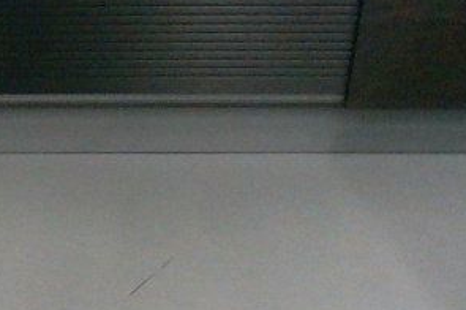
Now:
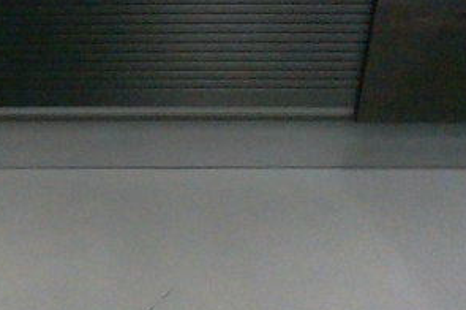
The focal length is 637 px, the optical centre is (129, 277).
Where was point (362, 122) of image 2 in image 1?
[352, 109]
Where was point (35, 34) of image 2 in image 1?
[42, 24]
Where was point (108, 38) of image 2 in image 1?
[111, 29]
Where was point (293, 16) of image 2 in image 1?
[286, 8]
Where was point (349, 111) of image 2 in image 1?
[339, 98]
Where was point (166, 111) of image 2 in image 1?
[166, 99]
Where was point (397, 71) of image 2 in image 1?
[385, 61]
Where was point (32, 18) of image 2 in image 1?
[39, 9]
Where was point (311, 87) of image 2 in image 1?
[304, 76]
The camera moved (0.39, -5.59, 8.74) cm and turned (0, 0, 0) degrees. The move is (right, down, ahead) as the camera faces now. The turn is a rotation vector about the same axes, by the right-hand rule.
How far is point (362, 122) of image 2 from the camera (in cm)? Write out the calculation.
Same point in image 1: (352, 109)
Lens distortion: small
With the camera's turn undone = (352, 109) rotated by (0, 0, 0) degrees = (352, 109)
Disparity in y = 109 - 122 = -13 px
Pixels from centre = 109 - 277 = -168 px
Depth = (focal length * move down - pixels from centre * move ahead) / disparity = (637 * (-5.59) - (-168) * 8.74) / (-13) = (-3560.83 - (-1468.32)) / (-13) = -2092.51 / (-13) = 161.0 cm
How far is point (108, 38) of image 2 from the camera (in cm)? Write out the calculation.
Same point in image 1: (111, 29)
Lens distortion: small
With the camera's turn undone = (111, 29) rotated by (0, 0, 0) degrees = (111, 29)
Disparity in y = 29 - 38 = -9 px, too small to triangulate
Depth by eye: about 157.3 cm
